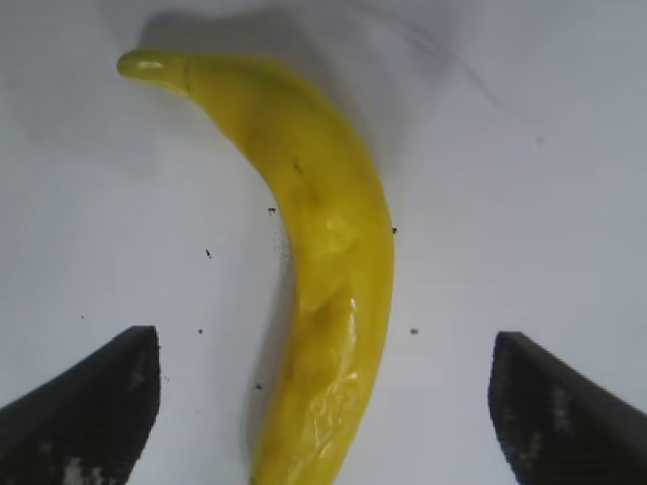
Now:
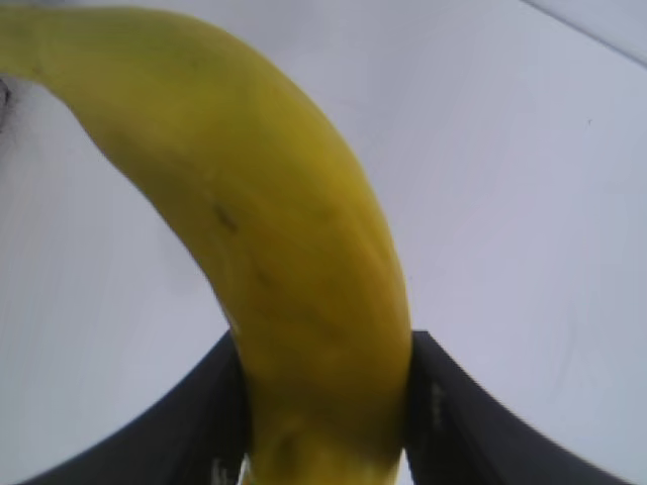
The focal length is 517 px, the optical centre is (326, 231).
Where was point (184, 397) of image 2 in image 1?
on the gripper
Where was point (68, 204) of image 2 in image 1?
out of view
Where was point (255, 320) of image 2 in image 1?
moved
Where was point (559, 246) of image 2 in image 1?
out of view
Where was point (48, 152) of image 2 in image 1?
out of view
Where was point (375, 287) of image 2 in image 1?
moved
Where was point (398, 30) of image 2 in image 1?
out of view
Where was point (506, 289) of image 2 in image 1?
out of view
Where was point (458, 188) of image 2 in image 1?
out of view
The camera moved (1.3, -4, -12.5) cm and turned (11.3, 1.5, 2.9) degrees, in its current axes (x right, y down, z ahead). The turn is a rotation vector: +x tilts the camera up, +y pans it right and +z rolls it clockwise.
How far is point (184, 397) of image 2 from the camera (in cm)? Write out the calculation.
In image 1: it moves with the camera, so can't triangulate
Estimated depth ≈ 8.6 cm
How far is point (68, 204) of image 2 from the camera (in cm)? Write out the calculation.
In image 1: out of view, so can't triangulate
Estimated depth ≈ 29.7 cm
